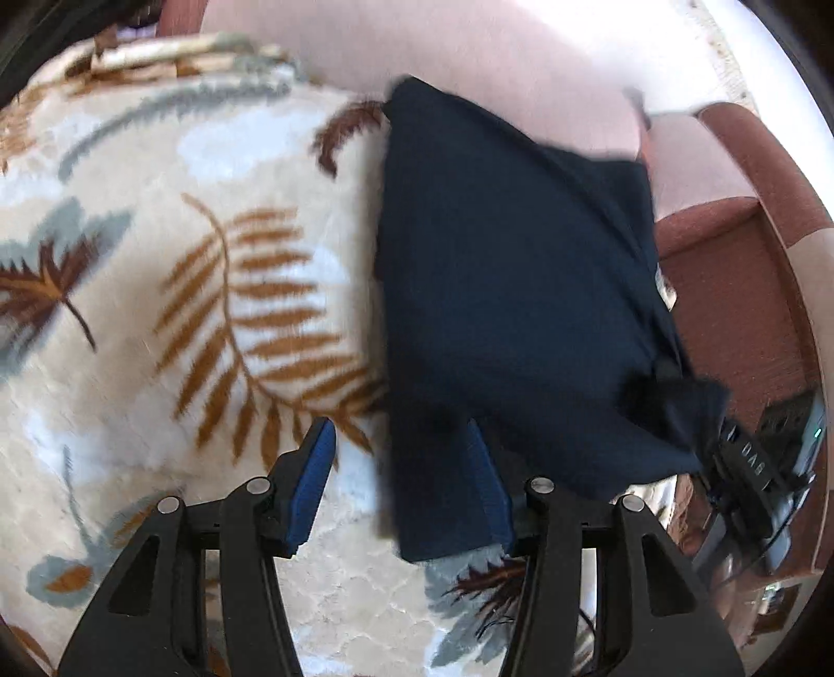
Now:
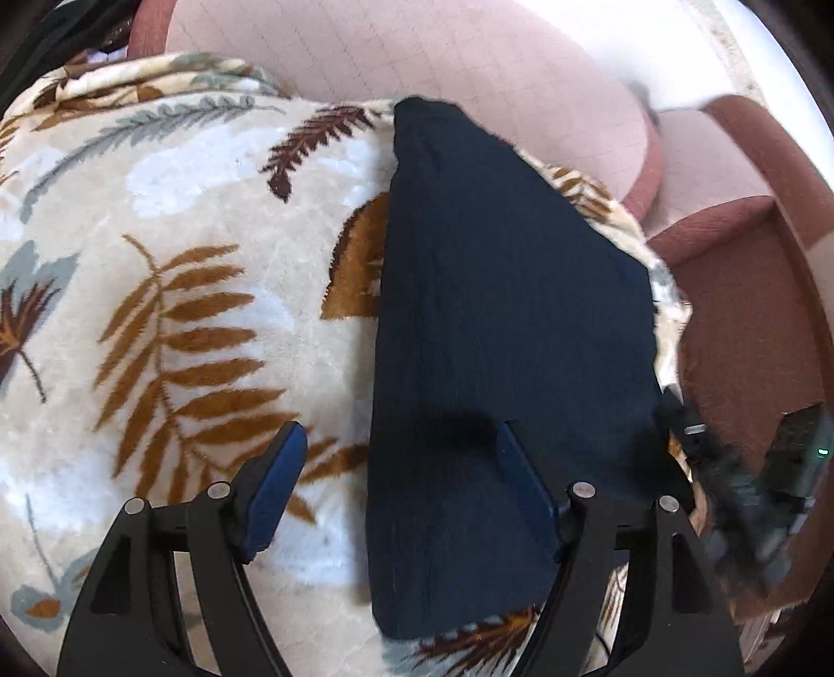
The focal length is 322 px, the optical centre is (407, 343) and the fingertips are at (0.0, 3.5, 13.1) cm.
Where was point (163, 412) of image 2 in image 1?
[231, 355]
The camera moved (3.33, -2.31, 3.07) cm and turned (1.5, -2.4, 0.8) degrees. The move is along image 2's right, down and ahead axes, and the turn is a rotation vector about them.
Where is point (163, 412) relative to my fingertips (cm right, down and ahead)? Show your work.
Match in image 1: (231, 355)
Lens distortion: too large to triangulate
Depth by eye ≈ 11.9 cm
Right of the camera ≈ -11.7 cm
Down from the camera ≈ 3.3 cm
Offset = (right, down, depth) − fingertips = (-11.7, 3.3, 11.9) − (0.0, 3.5, 13.1) = (-11.7, -0.2, -1.2) cm
Between the fingers? no
